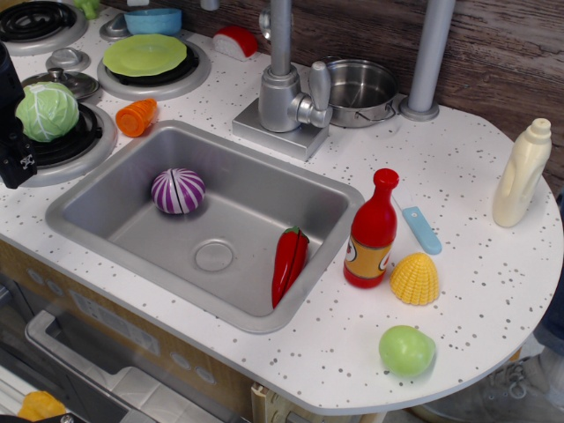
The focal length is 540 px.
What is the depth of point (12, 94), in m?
0.413
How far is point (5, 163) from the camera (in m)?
0.411
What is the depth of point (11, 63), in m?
0.397
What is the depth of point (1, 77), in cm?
39.6
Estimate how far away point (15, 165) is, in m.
0.420
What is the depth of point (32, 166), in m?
0.443
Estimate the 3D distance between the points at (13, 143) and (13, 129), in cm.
1.2
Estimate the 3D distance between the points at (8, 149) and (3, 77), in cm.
5.3
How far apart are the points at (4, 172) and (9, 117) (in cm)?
4.3
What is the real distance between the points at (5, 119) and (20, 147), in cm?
2.4
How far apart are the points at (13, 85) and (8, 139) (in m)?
0.047
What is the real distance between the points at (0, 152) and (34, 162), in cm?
3.6
